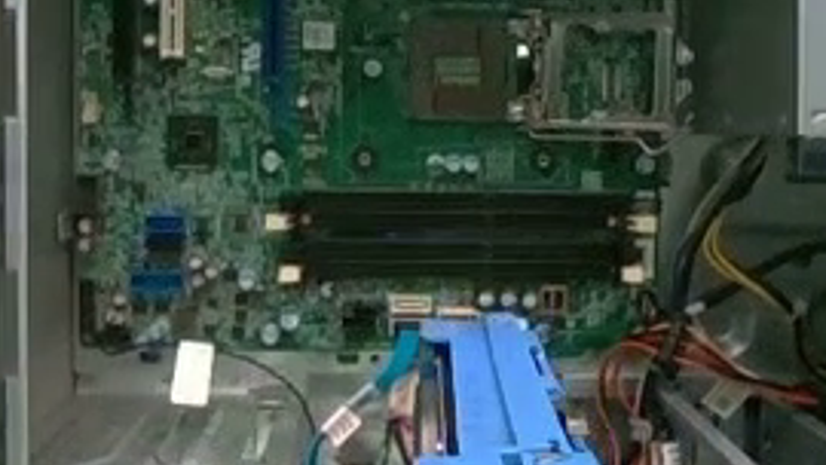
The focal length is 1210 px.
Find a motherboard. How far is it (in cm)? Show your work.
Position in the image: (380, 59)
Edges: (82, 46), (682, 52)
Size in the image = √((682 - 82)² + (52 - 46)²) = 600 px
True size ≈ 24.4 cm
Distance from the camera = focal length × true size / size in the image = 1210 × 24.4 / 600 = 49.2 cm
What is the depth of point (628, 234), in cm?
50.3
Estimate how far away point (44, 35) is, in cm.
44.3
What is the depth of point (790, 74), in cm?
37.6
